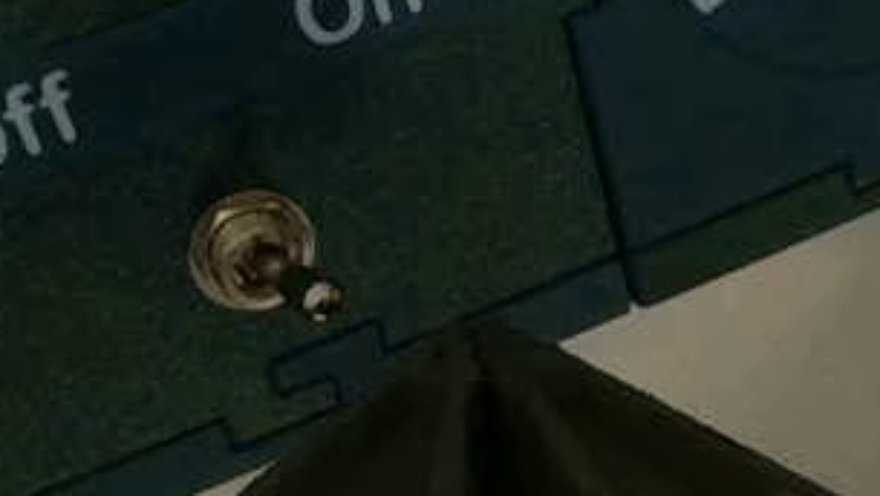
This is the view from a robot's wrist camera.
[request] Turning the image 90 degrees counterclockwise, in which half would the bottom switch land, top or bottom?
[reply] Bottom.
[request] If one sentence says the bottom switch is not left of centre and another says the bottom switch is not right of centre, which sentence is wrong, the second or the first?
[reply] The first.
